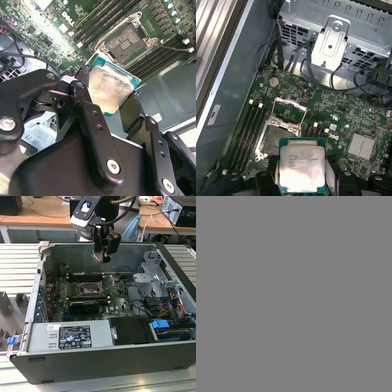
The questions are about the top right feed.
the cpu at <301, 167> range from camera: 6 inches.
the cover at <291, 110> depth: 13 inches.
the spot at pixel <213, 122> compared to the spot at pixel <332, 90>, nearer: The spot at pixel <213, 122>.
